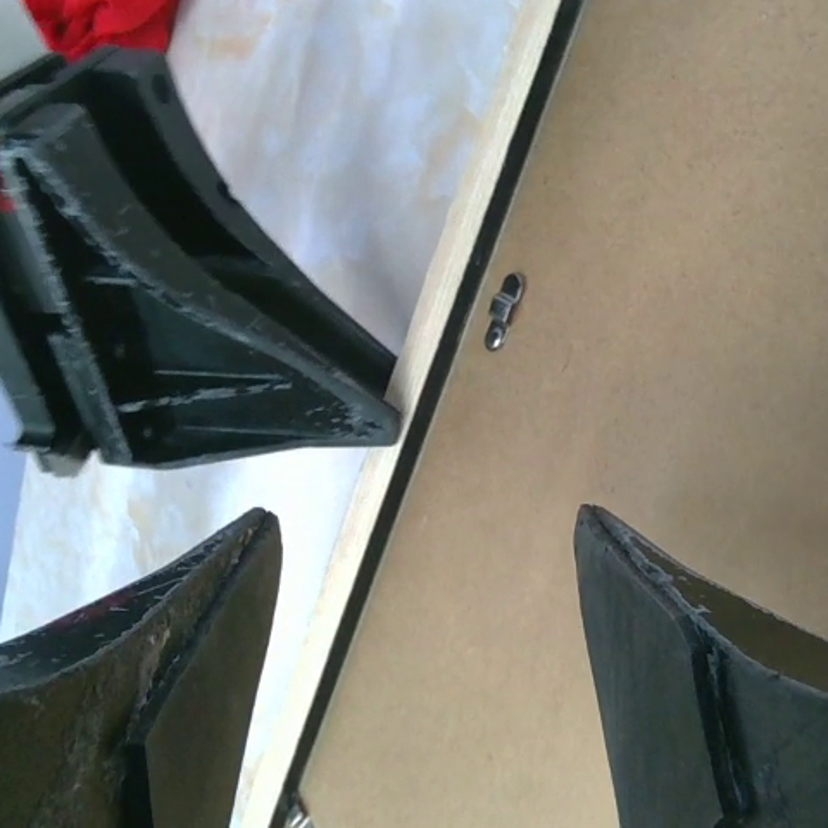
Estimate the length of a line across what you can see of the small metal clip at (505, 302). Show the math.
Physical span ≈ 2.4 cm
Opposite edges: (487, 347), (518, 272)
Span in the image = sqrt((518 - 487)^2 + (347 - 272)^2) = 81 px
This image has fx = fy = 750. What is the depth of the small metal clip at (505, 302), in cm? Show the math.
Depth = focal length * physical span / span in the image = 750 * 2.4 / 81 = 22.2 cm
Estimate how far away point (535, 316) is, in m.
0.216
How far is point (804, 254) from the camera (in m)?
0.164
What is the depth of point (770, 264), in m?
0.169
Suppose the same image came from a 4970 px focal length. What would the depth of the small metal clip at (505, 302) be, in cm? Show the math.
Depth = focal length * physical span / span in the image = 4970 * 2.4 / 81 = 147.3 cm
